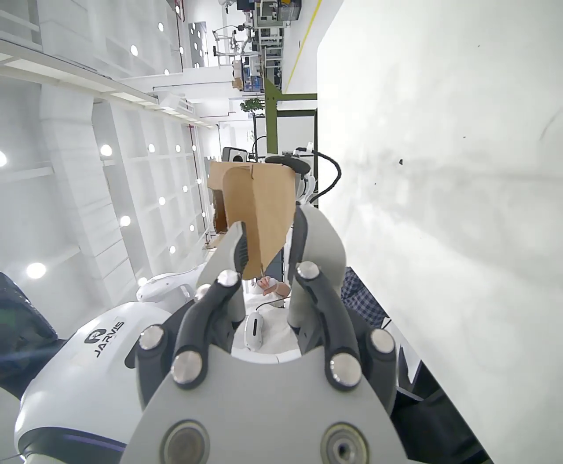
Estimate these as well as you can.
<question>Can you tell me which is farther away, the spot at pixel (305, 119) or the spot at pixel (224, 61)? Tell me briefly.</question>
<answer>The spot at pixel (224, 61), I'd say.</answer>
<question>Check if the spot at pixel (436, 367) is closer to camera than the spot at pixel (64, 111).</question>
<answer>Yep</answer>
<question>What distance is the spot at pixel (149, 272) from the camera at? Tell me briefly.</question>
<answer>Depth: 14.9 ft.</answer>
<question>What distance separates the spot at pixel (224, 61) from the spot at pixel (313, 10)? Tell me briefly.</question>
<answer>About 11.8 ft.</answer>
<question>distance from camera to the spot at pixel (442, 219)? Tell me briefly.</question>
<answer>That's 0.8 ft.</answer>
